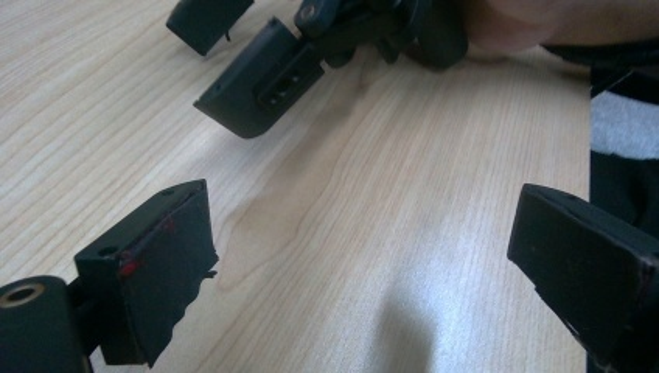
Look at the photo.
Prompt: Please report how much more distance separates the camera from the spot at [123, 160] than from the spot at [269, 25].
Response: 4.0cm

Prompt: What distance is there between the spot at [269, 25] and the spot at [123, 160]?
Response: 8.7cm

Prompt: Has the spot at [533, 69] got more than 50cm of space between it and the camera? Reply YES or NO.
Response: NO

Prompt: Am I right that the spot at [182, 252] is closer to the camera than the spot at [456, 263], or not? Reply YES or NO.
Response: YES

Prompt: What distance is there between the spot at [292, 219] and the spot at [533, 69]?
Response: 19.1cm

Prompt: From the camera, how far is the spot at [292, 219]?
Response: 13.3cm

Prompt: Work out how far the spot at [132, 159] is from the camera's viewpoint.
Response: 14.0cm

